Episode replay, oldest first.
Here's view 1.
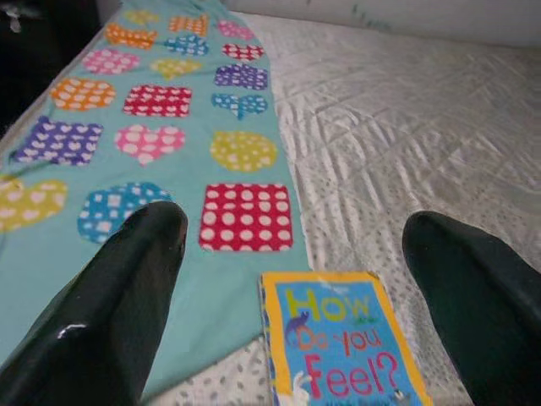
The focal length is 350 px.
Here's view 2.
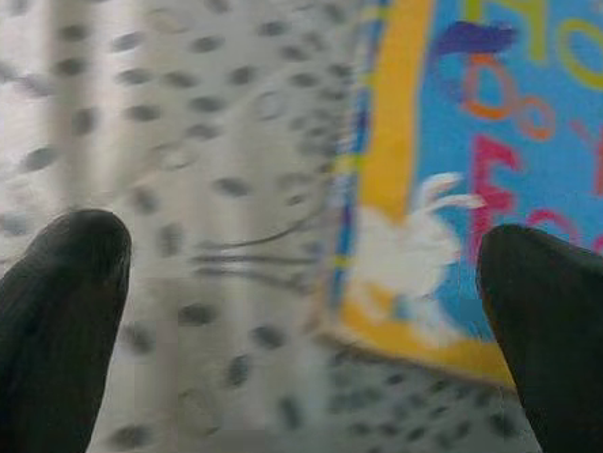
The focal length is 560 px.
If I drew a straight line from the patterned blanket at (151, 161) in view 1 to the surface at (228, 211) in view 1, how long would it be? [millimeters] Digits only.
176
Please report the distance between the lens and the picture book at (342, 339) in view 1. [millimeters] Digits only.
398
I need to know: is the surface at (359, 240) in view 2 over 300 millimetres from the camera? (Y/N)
N.
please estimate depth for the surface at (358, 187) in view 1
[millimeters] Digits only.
615
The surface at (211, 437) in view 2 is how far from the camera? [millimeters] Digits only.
124
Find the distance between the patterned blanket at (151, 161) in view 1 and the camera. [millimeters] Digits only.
592
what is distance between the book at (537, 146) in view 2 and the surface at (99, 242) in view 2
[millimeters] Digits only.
143
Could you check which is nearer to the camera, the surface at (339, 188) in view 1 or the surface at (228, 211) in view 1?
surface at (228, 211) in view 1
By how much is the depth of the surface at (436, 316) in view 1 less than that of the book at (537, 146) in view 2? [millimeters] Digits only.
91
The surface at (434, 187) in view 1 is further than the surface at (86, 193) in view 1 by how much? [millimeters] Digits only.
125
